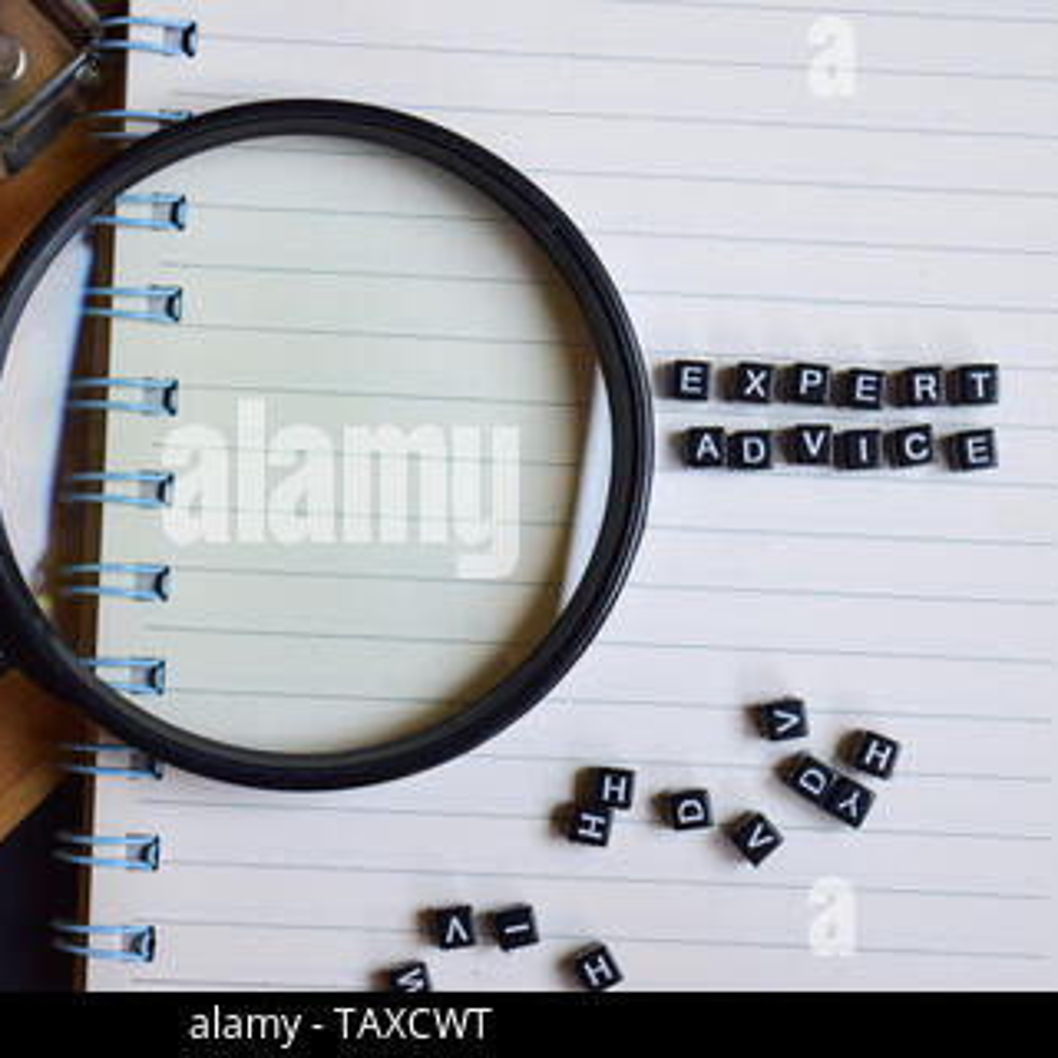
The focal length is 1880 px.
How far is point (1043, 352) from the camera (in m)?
0.27
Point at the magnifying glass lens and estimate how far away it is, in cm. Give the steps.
Pixel: (299, 447)
Edges: (213, 738), (391, 150)
Size in the image = √((391 - 213)² + (738 - 150)²) = 614 px
Real size ≈ 8.2 cm
Depth = focal length × real size / size in the image = 1880 × 8.2 / 614 = 25.1 cm
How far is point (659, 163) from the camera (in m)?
0.26
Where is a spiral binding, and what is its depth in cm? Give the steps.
Pixel: (127, 494)
Edges: (100, 957), (147, 18)
Size in the image = √((147 - 100)² + (957 - 18)²) = 940 px
Real size ≈ 12.7 cm
Depth = focal length × real size / size in the image = 1880 × 12.7 / 940 = 25.4 cm
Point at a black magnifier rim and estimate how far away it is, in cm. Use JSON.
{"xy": [500, 695], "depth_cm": 24.5}
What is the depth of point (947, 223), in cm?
26.5
